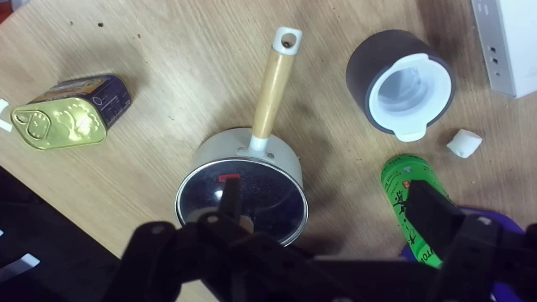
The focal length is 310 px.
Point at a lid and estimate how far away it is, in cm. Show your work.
Position in the image: (273, 198)
Edge pixels: (181, 184), (307, 209)
Size in the image = sqrt((307 - 181)^2 + (209 - 184)^2) = 128 px
True size ≈ 15.8 cm
Distance = focal length * true size / size in the image = 310 * 15.8 / 128 = 38.3 cm
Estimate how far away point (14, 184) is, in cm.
157.8
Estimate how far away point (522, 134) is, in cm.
41.7
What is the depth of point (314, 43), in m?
0.362
